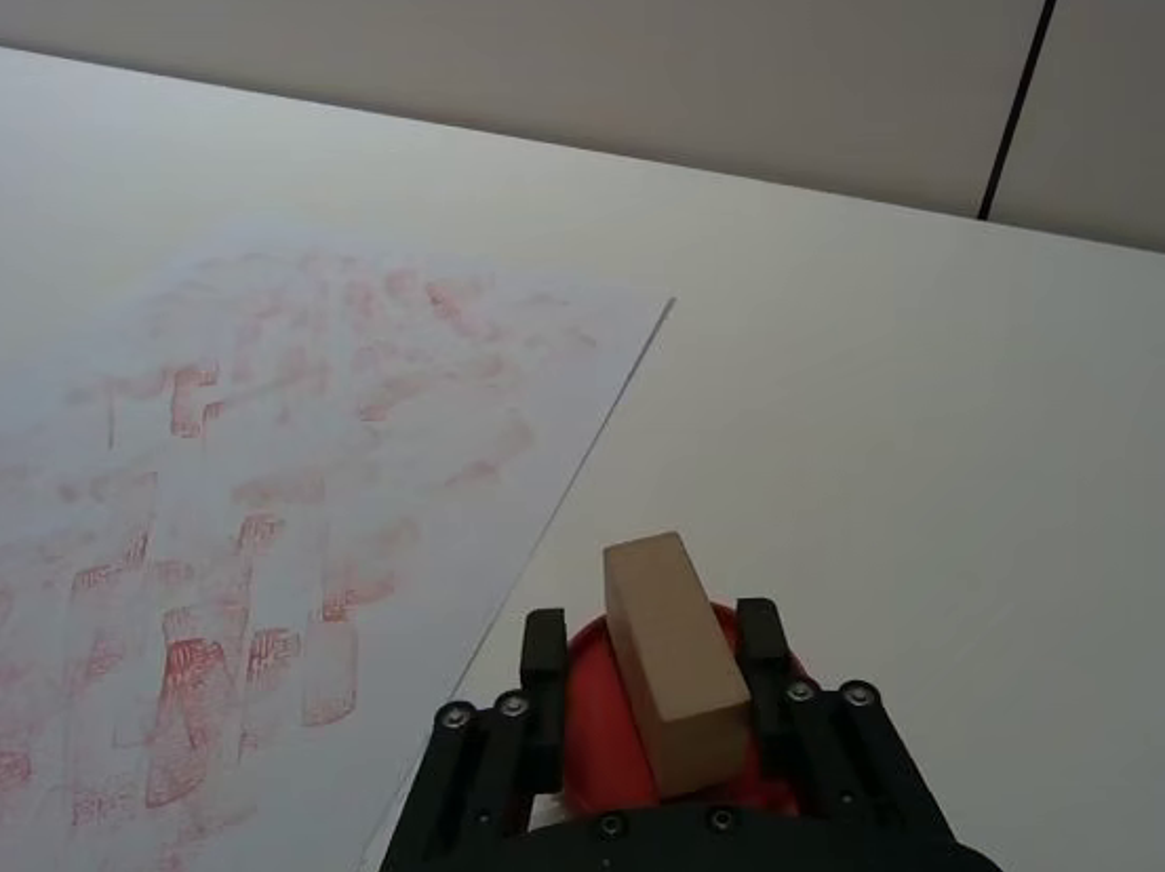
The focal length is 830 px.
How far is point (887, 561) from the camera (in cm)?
22.9
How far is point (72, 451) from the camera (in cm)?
24.8
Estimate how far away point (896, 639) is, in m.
0.21
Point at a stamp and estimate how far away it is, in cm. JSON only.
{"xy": [675, 635], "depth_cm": 15.5}
